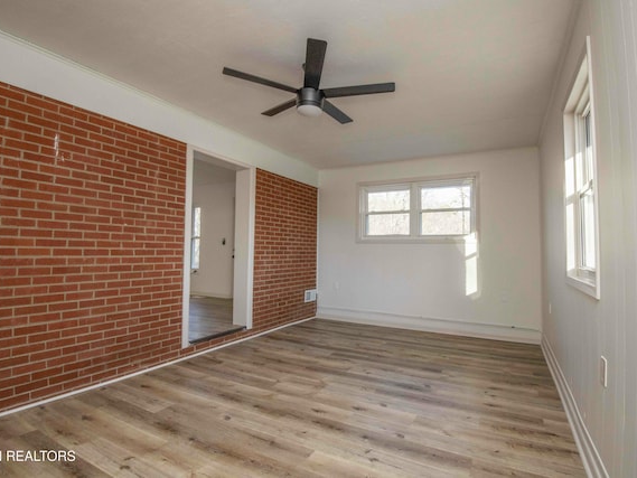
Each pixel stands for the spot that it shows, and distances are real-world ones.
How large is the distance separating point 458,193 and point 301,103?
3.12 meters

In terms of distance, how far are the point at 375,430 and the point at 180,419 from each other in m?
1.28

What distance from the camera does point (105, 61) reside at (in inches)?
101

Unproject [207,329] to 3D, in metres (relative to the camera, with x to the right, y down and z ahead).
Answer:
(-1.37, 1.13, 4.09)

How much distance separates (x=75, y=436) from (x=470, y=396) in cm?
270

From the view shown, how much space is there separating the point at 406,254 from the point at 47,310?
13.6ft

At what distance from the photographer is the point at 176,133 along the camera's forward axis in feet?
11.0

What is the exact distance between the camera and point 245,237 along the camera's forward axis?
166 inches

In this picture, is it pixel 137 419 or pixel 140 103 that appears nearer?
pixel 137 419

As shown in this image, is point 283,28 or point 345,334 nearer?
point 283,28

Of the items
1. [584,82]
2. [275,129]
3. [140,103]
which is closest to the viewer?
[584,82]

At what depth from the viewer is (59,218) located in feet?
8.22

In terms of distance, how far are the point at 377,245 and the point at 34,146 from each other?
4.13 meters

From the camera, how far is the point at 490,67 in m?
2.42

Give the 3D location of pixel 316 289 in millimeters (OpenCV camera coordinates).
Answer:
(-25, 866, 5546)

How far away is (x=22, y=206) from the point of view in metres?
2.33

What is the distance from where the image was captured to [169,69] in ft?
8.76

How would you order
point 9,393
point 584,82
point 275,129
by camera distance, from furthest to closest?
point 275,129
point 9,393
point 584,82

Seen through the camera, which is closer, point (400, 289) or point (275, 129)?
point (275, 129)

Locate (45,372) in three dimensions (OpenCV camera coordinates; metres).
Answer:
(-1.96, 0.96, 2.41)

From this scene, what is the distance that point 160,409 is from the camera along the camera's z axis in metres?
2.32

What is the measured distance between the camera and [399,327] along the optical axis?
191 inches

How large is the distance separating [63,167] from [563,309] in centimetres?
400
